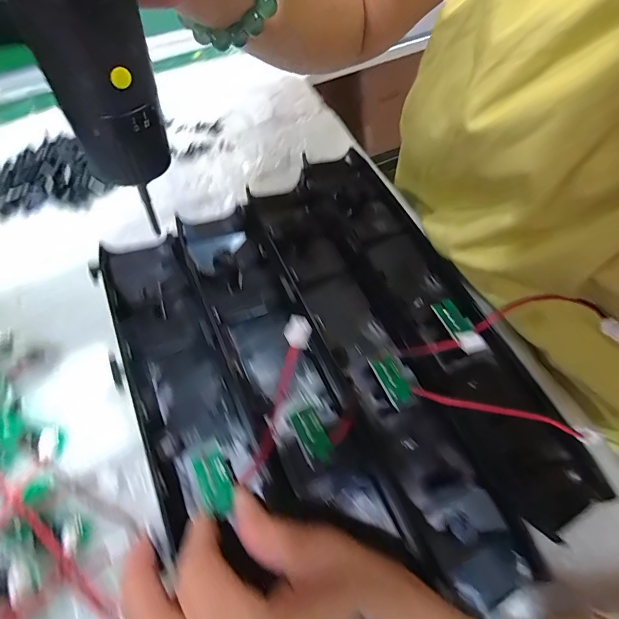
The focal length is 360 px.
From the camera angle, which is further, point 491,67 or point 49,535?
point 49,535

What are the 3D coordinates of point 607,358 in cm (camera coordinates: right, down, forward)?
(15.6, 2.5, 19.1)

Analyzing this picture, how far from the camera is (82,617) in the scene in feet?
0.57

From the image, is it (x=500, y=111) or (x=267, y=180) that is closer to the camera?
(x=500, y=111)

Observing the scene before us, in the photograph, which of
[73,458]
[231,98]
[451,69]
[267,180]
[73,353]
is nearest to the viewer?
[451,69]

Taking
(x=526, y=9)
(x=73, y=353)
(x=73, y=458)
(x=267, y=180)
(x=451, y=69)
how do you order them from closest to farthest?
(x=526, y=9) < (x=451, y=69) < (x=73, y=458) < (x=73, y=353) < (x=267, y=180)

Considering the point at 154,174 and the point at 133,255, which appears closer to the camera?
the point at 154,174

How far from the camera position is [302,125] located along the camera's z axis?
12.86 inches

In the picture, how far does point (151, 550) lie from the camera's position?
0.16 m

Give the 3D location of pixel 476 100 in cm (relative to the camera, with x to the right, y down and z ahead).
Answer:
(6.8, -8.5, 14.8)

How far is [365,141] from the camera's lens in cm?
111.1

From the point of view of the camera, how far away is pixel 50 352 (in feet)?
0.74

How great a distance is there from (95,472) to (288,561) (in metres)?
0.12

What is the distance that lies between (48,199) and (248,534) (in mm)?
283

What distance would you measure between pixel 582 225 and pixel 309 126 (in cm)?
25.1

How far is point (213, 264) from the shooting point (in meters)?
0.25

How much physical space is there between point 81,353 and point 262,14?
0.703 feet

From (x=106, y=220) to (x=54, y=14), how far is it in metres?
0.21

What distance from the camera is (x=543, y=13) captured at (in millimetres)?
121

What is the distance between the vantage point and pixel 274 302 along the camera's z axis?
238 mm

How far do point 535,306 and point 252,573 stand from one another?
202 mm

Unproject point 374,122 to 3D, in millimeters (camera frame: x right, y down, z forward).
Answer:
(194, -556, 1084)

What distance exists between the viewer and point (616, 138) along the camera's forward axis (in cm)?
12.0
